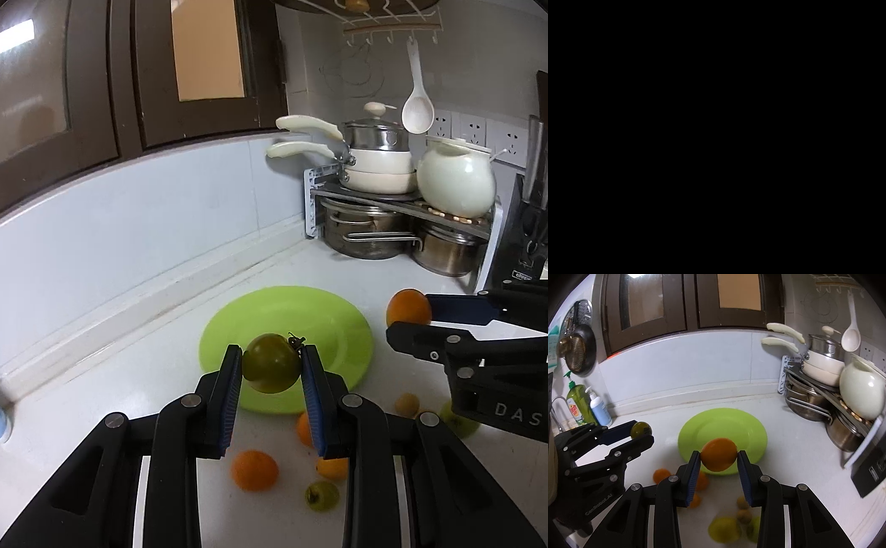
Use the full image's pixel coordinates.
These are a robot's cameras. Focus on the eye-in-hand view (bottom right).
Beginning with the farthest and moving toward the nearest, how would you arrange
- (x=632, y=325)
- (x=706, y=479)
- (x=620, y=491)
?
(x=632, y=325), (x=706, y=479), (x=620, y=491)

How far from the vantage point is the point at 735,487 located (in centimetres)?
22.7

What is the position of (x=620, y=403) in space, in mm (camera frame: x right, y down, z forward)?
(-413, -62, 430)

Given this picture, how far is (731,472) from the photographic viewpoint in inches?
9.35

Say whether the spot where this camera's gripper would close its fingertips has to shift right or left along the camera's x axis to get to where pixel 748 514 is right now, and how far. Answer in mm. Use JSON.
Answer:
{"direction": "right", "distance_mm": 46}

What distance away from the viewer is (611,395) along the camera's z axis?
0.40 m

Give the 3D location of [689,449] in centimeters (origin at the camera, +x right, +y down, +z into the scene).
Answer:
(-6.9, 7.1, 29.2)

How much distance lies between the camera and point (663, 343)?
0.34 meters

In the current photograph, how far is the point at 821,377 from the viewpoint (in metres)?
0.27

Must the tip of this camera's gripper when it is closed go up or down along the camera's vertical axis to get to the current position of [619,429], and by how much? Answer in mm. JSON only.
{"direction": "up", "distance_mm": 24}

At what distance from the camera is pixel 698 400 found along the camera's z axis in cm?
47.5

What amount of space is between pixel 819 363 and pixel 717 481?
41.0cm

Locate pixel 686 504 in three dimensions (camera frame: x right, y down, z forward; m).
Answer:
(-0.019, 0.050, 0.064)

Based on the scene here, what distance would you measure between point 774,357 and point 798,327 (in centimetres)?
17.6

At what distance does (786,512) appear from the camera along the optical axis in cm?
16.3

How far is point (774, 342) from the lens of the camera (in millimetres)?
340

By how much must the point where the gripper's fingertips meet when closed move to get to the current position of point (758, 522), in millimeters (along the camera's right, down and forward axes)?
(56, 115, 8)

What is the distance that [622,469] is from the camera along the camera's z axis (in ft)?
0.26

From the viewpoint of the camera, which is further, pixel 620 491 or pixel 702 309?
pixel 702 309

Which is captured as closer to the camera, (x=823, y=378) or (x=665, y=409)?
(x=823, y=378)

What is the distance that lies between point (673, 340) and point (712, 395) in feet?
0.79

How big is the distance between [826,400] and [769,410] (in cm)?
19.9

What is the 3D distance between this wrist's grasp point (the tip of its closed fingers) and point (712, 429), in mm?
225

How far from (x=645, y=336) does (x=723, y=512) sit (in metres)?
0.57

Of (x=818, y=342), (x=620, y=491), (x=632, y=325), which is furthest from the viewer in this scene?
(x=632, y=325)

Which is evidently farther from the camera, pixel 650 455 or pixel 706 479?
pixel 650 455

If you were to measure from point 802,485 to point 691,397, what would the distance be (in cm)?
44.6
